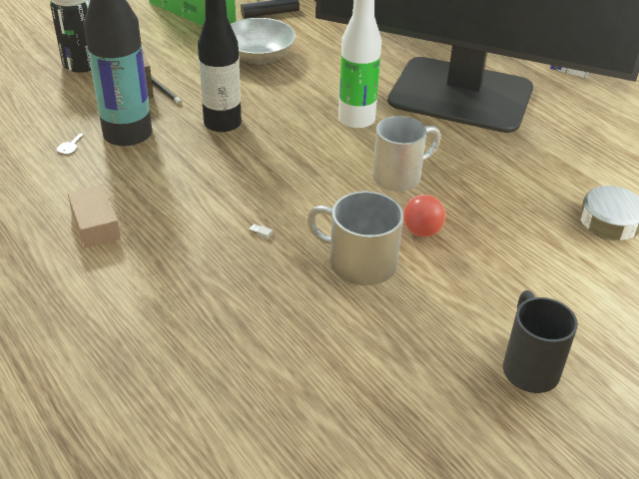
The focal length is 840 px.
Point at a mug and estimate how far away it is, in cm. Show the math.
Position in the image: (534, 353)
Endpoints: (522, 389), (552, 300)
Size in pixels = √((552 − 522)² + (389 − 300)²) = 94 px
Physical size ≈ 10.7 cm
Depth = focal length × physical size / size in pixels = 840 × 10.7 / 94 = 95.6 cm
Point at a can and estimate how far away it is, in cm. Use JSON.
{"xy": [611, 213], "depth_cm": 113.6}
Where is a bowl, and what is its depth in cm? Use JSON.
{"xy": [263, 39], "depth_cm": 152.3}
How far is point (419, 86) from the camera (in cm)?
141.6
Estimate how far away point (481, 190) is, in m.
1.224
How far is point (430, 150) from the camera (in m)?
1.243
